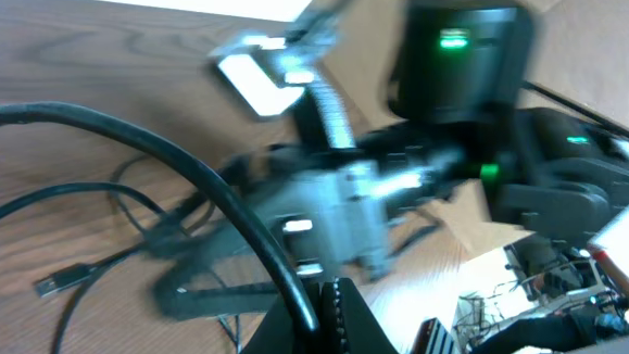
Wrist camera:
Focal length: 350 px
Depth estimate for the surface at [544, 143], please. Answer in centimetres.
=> 17.8 cm
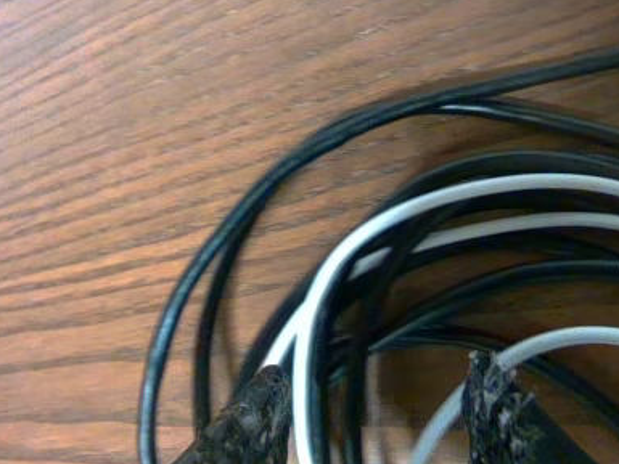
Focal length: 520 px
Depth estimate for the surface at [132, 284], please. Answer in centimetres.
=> 16.5 cm
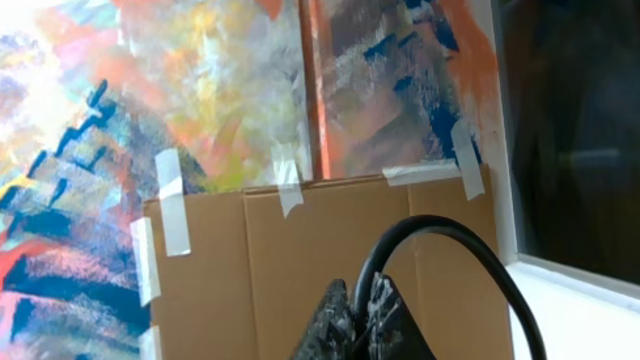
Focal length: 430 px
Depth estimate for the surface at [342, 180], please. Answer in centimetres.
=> 99.7 cm
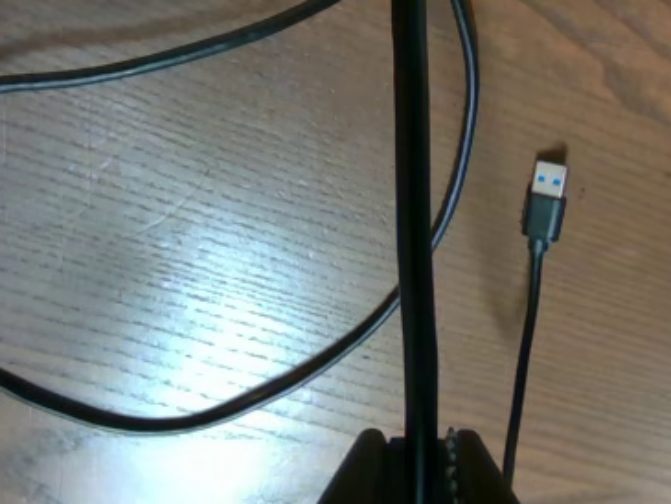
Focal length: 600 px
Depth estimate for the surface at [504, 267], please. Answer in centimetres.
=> 23.7 cm
